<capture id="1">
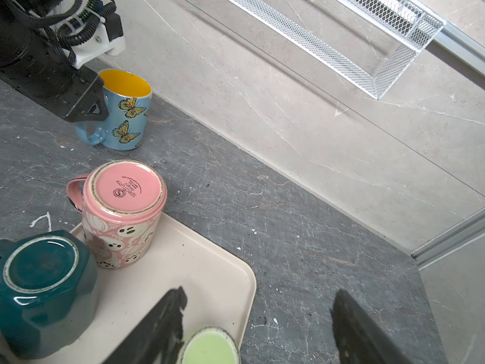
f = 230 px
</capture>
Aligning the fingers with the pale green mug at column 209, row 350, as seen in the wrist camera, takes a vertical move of 0.154m down.
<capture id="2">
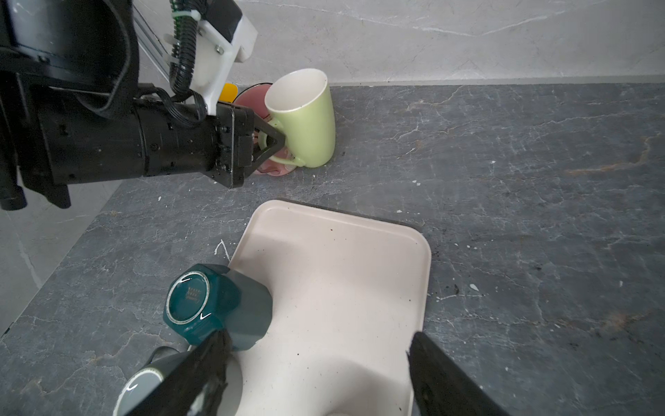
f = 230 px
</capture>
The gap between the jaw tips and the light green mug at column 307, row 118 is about 0.238m.
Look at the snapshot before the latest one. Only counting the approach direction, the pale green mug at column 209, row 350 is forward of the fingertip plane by 0.060m.
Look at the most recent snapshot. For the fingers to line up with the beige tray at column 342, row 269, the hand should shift 0.036m to the right.
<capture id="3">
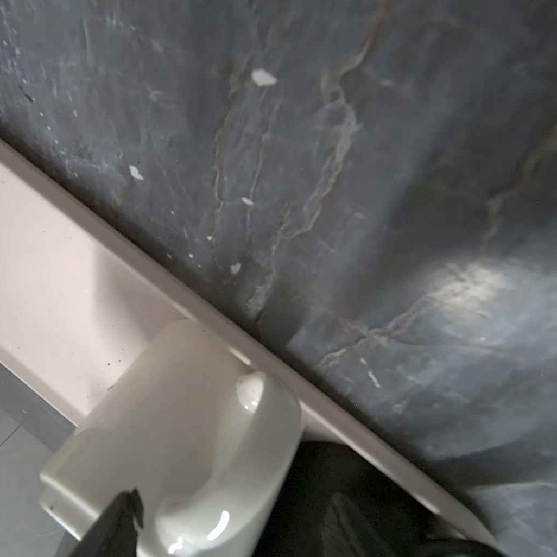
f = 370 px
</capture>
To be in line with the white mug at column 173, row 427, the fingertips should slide 0.018m to the left.
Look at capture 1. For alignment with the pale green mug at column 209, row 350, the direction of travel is left.
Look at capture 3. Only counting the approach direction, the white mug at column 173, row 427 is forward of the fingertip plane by 0.032m.
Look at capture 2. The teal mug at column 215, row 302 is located 0.166m from the end effector's fingertips.
